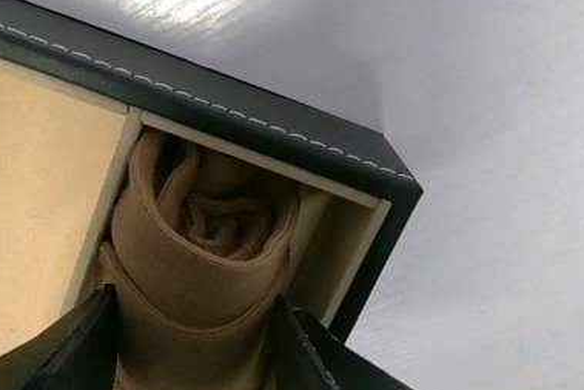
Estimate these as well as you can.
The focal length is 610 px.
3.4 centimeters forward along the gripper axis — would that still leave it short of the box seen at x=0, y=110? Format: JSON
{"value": true}
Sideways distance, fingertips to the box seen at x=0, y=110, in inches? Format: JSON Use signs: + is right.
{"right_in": -2.3}
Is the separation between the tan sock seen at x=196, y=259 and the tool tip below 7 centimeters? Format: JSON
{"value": true}
